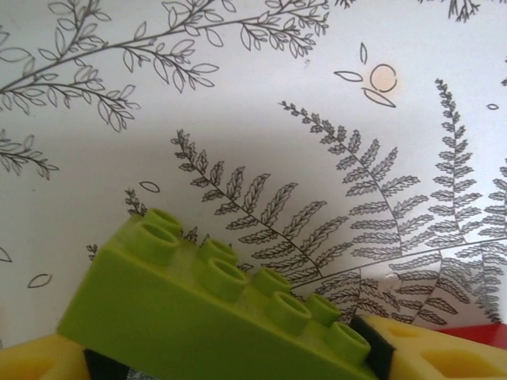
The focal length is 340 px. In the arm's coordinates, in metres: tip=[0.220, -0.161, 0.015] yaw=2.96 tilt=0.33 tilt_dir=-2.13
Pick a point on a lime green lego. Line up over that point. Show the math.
Lime green lego: pixel (229, 325)
Where the gripper would land: (238, 332)
Error right in the image: about -0.006 m
Error up in the image: about 0.016 m
Image right, in the arm's axes = (cos(yaw), sin(yaw)) = (cos(2.96), sin(2.96)) = (-0.984, 0.181)
Image up, in the arm's axes = (-sin(yaw), cos(yaw)) = (-0.181, -0.984)
Move = error right * image right + error up * image up = -0.006 * (-0.984, 0.181) + 0.016 * (-0.181, -0.984) = (0.003, -0.017) m
Target = tip + move = (0.220, -0.161) + (0.003, -0.017) = (0.223, -0.178) m
Length of the move = sqrt(0.003^2 + (-0.017)^2) = 0.017 m
Already lined up (within 0.02 m)? 0.017 < 0.02, so yes
